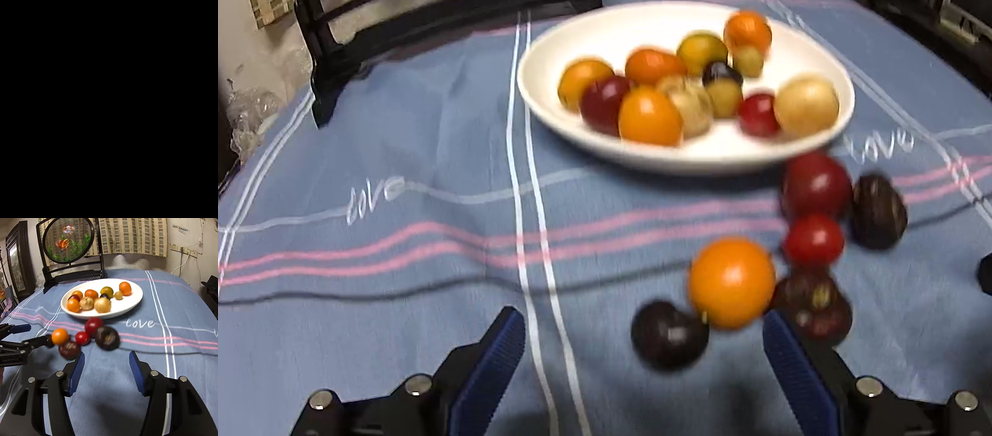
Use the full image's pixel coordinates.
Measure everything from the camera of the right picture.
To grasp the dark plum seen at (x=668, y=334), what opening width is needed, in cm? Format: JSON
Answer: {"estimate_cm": 3.1}
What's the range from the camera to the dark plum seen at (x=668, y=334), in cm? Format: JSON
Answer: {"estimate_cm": 13.7}
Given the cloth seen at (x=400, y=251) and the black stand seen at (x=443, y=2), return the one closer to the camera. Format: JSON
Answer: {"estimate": "cloth"}
